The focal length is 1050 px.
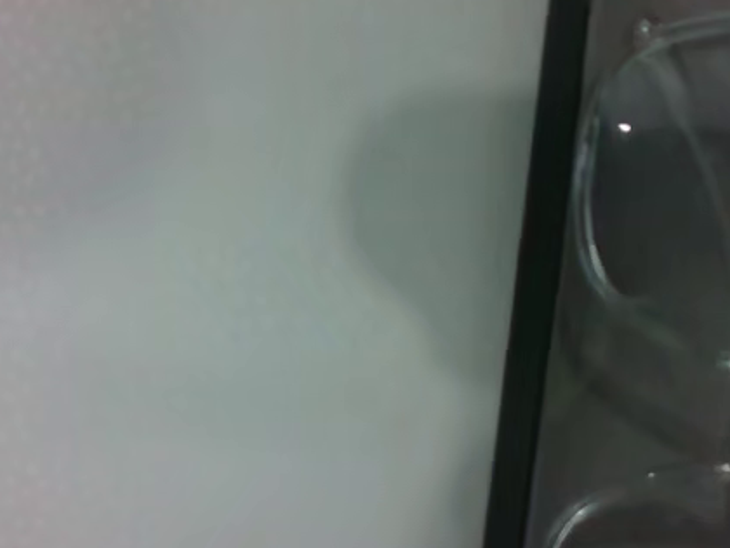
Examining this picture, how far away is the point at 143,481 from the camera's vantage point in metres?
0.172

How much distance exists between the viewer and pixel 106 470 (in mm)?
170

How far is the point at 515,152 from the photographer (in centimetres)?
18.4

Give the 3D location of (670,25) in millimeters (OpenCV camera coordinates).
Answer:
(53, -43, 184)

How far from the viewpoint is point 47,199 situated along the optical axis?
0.166m

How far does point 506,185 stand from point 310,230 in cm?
3.6

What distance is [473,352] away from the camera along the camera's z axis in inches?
7.25

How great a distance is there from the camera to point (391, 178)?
17.9 cm

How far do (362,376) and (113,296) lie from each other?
43mm

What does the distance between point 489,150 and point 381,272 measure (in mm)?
28

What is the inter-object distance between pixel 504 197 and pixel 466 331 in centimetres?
2.4

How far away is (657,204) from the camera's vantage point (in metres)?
0.185

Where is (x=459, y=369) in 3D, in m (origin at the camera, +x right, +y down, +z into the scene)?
(0.017, 0.017, 0.184)

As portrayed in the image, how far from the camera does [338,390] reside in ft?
0.588

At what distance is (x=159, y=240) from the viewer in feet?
0.558

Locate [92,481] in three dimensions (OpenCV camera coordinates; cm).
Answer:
(-4.4, 3.3, 17.0)

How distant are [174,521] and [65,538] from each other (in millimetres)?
17
